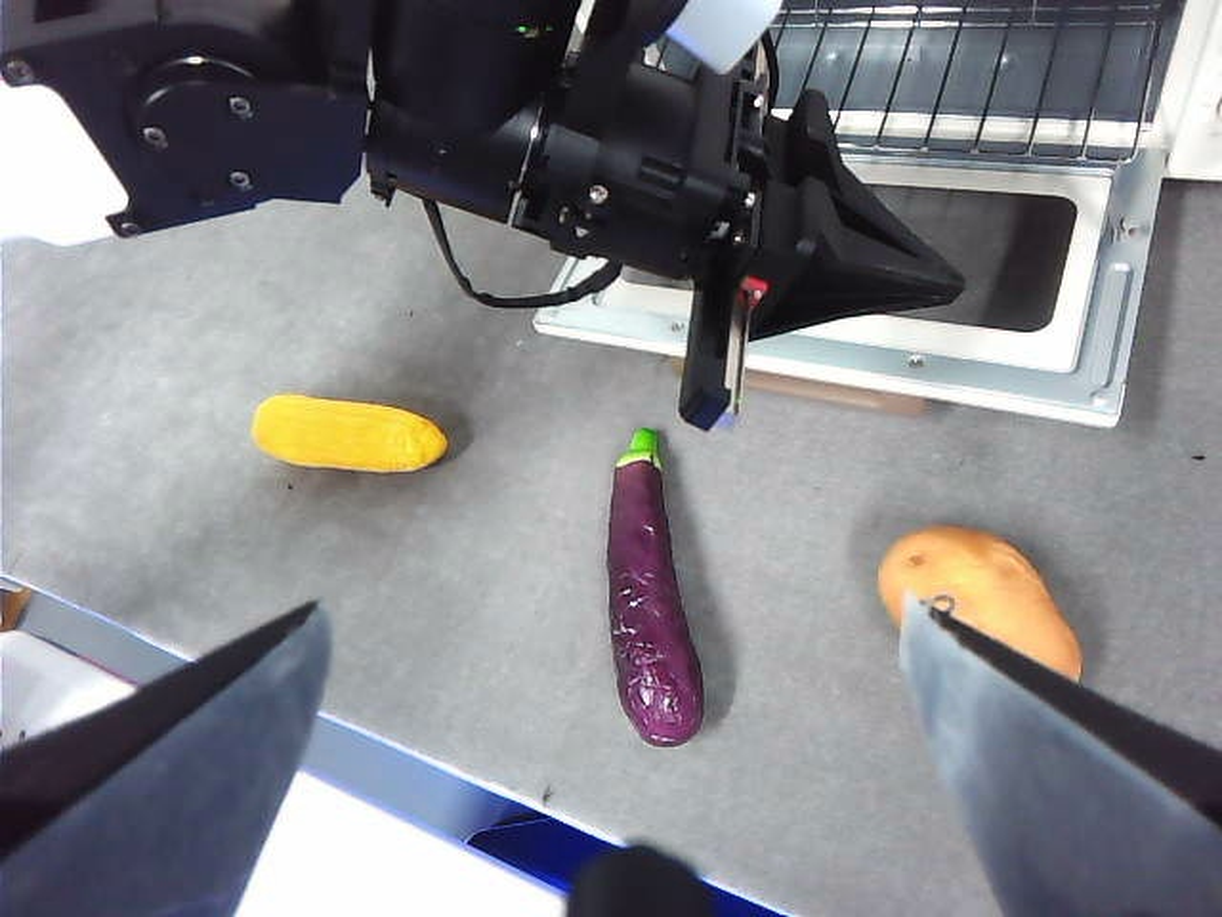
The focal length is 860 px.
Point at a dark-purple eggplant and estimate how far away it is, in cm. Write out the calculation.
Pixel: (650, 595)
Edges: (628, 446), (668, 745)
Apparent size = sqrt((668 - 628)^2 + (745 - 446)^2) = 302 px
True size: about 15.6 cm
Distance = focal length * true size / apparent size = 860 * 15.6 / 302 = 44.4 cm
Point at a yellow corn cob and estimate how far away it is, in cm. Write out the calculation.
Pixel: (348, 432)
Edges: (250, 425), (448, 447)
Apparent size = sqrt((448 - 250)^2 + (447 - 425)^2) = 199 px
True size: about 12.7 cm
Distance = focal length * true size / apparent size = 860 * 12.7 / 199 = 54.9 cm
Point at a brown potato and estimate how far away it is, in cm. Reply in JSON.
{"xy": [974, 595], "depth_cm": 35.4}
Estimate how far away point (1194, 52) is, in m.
0.368
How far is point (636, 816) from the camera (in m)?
0.412
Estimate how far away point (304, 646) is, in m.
0.116
